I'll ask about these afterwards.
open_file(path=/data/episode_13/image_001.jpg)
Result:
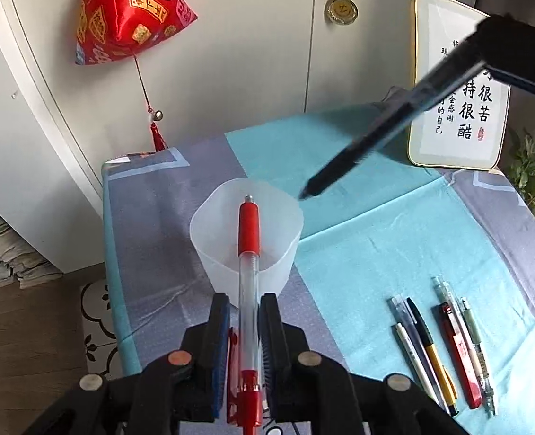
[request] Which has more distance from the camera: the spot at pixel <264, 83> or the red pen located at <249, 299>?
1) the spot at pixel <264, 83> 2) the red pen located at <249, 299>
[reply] 1) the spot at pixel <264, 83>
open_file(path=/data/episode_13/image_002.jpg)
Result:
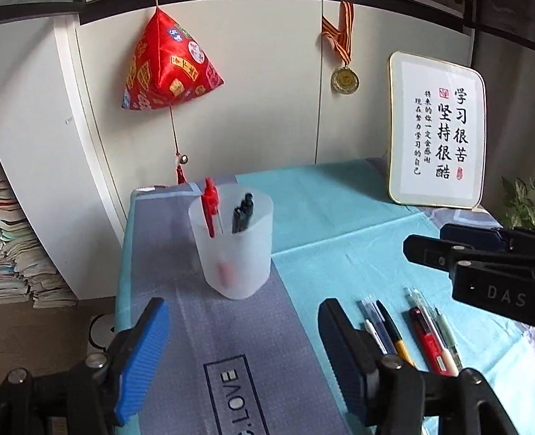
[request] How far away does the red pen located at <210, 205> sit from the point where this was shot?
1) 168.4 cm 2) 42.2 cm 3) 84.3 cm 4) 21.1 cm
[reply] 4) 21.1 cm
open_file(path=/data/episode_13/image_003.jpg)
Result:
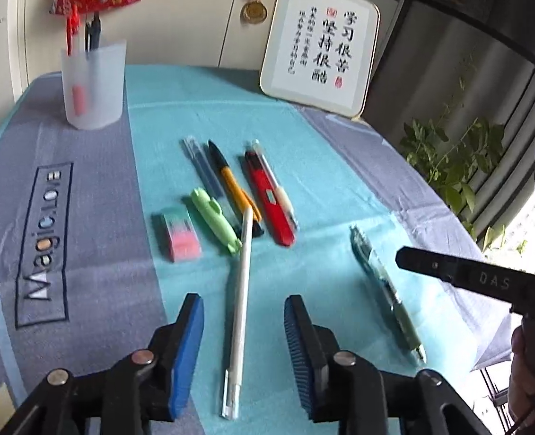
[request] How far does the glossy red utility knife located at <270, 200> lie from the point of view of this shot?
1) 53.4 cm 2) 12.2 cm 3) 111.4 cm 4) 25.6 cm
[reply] 4) 25.6 cm
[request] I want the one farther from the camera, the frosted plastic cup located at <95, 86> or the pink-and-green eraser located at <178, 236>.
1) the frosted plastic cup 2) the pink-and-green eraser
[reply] 1) the frosted plastic cup
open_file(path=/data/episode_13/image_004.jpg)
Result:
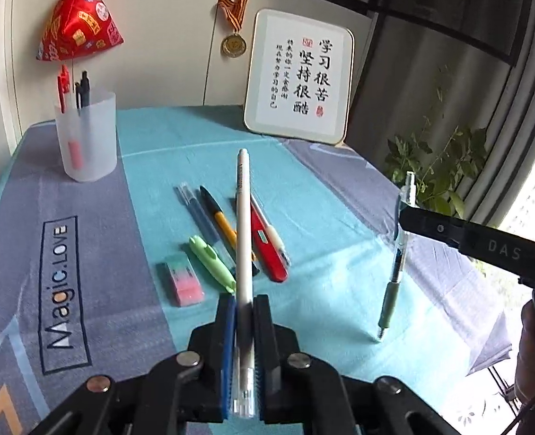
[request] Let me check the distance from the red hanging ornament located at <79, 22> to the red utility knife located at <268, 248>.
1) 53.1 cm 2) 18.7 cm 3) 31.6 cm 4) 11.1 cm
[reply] 1) 53.1 cm
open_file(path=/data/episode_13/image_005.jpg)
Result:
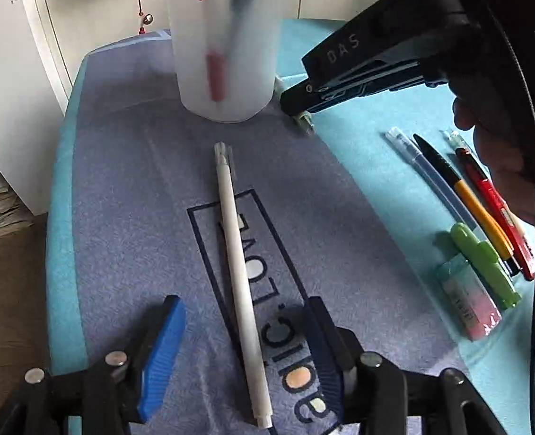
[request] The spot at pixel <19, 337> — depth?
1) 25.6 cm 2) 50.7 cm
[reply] 2) 50.7 cm
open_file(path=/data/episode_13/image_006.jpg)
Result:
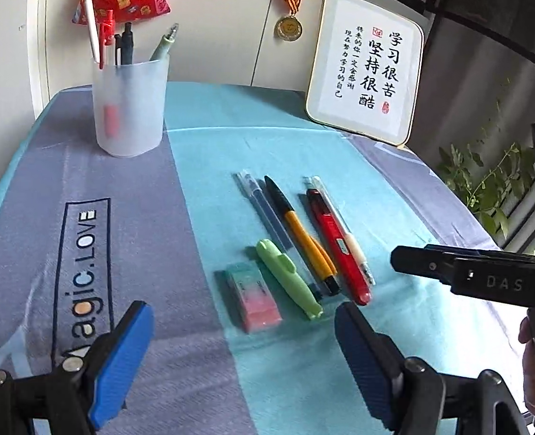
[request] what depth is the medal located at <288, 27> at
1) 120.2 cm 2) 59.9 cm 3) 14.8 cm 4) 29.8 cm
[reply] 2) 59.9 cm
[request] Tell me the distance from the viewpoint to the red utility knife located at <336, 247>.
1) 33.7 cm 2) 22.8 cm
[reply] 2) 22.8 cm
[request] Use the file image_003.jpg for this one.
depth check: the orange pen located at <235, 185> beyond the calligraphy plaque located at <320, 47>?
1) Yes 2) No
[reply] 2) No
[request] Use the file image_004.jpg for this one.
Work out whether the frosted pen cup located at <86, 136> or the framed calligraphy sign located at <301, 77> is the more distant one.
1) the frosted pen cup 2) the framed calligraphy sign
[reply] 2) the framed calligraphy sign
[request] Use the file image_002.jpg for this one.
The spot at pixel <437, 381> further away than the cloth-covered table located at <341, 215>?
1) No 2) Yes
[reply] 1) No
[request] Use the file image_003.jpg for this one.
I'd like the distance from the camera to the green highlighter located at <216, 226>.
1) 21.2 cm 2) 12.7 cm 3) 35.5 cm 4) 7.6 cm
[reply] 1) 21.2 cm
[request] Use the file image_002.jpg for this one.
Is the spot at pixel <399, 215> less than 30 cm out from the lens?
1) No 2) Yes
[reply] 1) No
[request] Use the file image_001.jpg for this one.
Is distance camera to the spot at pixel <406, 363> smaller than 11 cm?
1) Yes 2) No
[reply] 2) No
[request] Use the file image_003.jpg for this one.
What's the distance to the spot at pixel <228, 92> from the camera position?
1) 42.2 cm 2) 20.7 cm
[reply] 1) 42.2 cm
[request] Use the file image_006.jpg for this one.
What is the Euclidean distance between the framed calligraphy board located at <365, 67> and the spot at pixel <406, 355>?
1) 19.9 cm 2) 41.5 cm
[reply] 2) 41.5 cm
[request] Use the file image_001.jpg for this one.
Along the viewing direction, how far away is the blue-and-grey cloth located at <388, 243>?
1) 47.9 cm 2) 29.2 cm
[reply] 2) 29.2 cm
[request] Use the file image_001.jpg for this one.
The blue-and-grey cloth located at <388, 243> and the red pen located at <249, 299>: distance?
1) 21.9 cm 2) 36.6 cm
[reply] 1) 21.9 cm
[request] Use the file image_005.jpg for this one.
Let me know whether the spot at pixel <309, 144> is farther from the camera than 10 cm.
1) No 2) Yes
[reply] 2) Yes
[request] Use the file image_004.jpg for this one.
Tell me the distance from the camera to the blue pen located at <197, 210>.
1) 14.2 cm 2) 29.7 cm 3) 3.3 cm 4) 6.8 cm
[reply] 2) 29.7 cm
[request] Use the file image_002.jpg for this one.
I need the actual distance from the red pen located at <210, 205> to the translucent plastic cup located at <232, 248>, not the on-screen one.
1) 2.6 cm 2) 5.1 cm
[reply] 2) 5.1 cm
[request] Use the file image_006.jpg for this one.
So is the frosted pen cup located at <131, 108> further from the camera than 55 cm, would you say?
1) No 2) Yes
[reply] 1) No
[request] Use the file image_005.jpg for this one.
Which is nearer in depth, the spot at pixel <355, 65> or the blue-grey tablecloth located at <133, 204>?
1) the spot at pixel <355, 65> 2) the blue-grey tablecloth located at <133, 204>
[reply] 1) the spot at pixel <355, 65>
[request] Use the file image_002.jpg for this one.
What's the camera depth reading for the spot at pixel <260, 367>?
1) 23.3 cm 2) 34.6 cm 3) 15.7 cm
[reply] 1) 23.3 cm
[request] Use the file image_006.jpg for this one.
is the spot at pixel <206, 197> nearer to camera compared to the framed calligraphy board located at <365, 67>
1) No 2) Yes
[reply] 2) Yes
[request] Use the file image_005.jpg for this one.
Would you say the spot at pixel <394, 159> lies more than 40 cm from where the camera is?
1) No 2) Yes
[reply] 1) No
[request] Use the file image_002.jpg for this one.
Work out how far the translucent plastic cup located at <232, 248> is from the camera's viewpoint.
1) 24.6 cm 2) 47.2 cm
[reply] 1) 24.6 cm
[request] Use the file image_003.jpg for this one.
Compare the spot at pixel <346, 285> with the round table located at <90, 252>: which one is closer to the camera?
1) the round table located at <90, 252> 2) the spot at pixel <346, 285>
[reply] 1) the round table located at <90, 252>
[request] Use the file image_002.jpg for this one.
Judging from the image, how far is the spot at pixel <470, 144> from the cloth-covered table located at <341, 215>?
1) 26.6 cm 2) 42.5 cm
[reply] 1) 26.6 cm
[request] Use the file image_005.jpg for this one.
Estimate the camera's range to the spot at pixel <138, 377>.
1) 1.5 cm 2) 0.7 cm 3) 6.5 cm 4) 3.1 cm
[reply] 3) 6.5 cm
